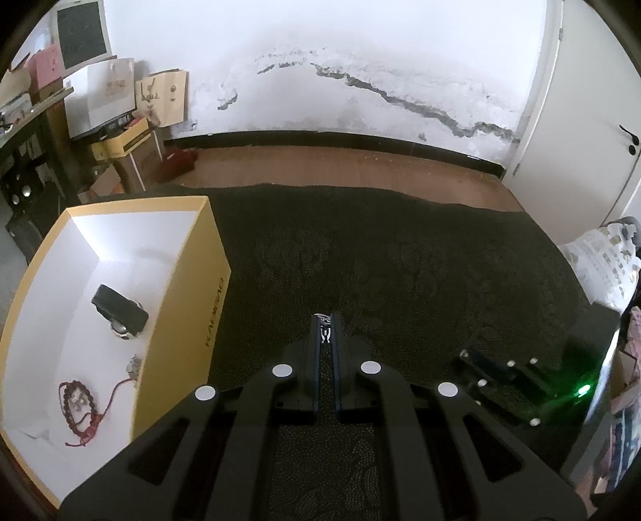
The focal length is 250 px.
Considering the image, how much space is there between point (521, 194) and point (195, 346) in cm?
194.0

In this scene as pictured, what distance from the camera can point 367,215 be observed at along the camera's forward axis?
0.354 metres

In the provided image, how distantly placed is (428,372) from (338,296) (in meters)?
0.127

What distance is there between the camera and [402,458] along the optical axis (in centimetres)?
4.2

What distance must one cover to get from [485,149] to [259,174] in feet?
5.101

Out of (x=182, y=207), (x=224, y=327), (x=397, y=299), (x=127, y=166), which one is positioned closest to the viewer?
(x=182, y=207)

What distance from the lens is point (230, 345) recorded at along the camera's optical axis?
22.0 cm

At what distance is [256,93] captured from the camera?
1139 millimetres

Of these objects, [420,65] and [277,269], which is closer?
[277,269]

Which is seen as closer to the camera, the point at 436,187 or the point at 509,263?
the point at 509,263

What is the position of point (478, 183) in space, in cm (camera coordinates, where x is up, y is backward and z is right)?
(51.9, -136.8, 106.5)

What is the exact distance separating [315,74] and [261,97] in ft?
1.126

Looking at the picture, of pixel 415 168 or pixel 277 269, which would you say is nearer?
pixel 277 269

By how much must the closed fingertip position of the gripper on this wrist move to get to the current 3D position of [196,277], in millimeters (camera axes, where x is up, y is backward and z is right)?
(21, -46, -99)

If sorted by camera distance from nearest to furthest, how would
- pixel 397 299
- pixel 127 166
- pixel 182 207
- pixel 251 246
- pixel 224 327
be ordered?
1. pixel 182 207
2. pixel 224 327
3. pixel 397 299
4. pixel 251 246
5. pixel 127 166

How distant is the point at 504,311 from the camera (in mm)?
261

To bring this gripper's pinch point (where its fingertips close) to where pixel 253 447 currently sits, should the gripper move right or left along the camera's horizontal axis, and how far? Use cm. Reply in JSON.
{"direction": "left", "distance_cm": 1.6}

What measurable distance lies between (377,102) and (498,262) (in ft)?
4.196

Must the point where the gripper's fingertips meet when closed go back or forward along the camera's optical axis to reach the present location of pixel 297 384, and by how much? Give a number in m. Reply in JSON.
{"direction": "back", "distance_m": 0.056}

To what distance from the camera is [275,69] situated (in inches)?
40.69

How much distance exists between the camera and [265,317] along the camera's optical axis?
0.244 m

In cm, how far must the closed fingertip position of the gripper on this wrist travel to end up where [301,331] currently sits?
11.3

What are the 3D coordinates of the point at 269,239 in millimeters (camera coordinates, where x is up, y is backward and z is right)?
(27, -311, -68)

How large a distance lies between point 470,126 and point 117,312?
1854 mm

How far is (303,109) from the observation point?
1239 millimetres

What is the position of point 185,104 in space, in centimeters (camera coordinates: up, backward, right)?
(96.0, -112.3, -84.0)

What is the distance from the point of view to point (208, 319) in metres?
0.202
